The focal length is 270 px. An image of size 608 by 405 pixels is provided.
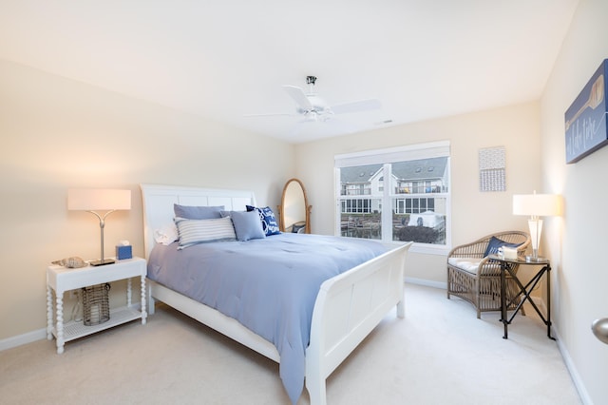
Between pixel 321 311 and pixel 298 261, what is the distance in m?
0.49

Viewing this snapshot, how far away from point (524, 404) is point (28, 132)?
14.6 ft

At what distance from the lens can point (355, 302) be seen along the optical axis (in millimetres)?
2070

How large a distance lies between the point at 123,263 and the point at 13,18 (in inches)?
81.2

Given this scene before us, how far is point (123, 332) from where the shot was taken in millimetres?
2693

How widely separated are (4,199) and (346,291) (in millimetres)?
3063

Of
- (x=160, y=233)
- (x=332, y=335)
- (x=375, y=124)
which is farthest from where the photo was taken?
(x=375, y=124)

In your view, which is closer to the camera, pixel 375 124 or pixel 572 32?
pixel 572 32

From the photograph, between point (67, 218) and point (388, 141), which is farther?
point (388, 141)

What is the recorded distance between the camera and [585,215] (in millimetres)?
1748

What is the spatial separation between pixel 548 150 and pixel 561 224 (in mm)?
1010

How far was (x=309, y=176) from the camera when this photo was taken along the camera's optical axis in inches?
216

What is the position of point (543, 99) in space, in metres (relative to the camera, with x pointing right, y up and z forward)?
(2.75, 1.18, 3.10)

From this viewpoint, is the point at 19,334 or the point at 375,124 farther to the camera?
the point at 375,124

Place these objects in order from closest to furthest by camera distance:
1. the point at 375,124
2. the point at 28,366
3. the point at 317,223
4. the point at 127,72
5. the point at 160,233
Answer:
1. the point at 28,366
2. the point at 127,72
3. the point at 160,233
4. the point at 375,124
5. the point at 317,223

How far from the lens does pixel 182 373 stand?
2.04m

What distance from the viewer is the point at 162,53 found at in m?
2.31

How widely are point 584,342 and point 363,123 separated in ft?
11.2

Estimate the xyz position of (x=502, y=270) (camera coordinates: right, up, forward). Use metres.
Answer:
(1.95, -0.67, 2.67)

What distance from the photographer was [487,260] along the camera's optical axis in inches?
114

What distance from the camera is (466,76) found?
2723 millimetres

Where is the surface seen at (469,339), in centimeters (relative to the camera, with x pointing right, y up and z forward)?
(152, -126, 248)

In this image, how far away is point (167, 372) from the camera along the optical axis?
2049 millimetres
